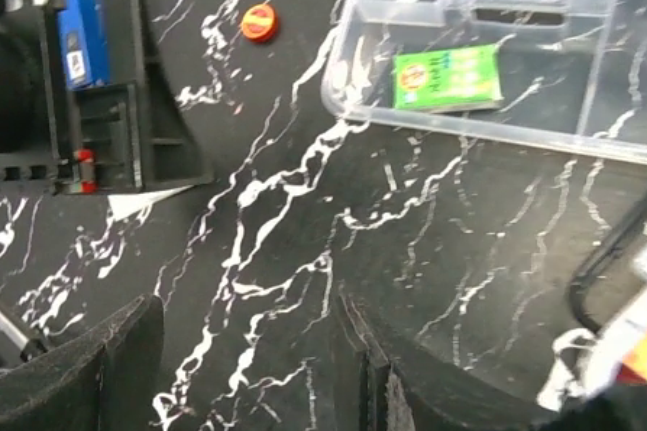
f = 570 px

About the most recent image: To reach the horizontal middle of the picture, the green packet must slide left.
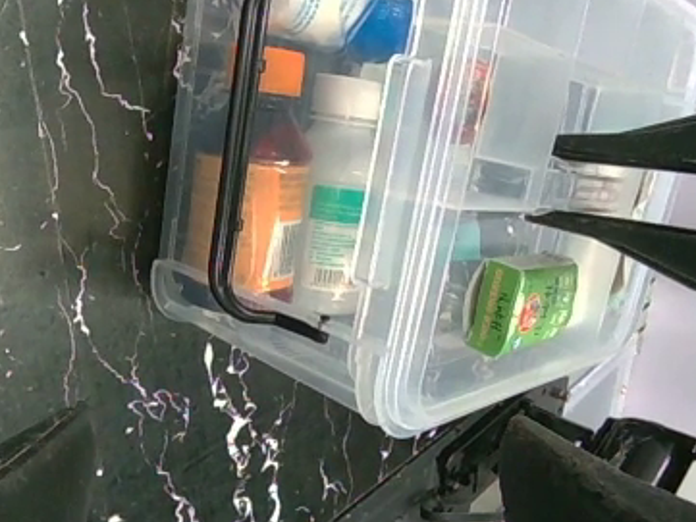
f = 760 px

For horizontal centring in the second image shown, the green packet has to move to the left.
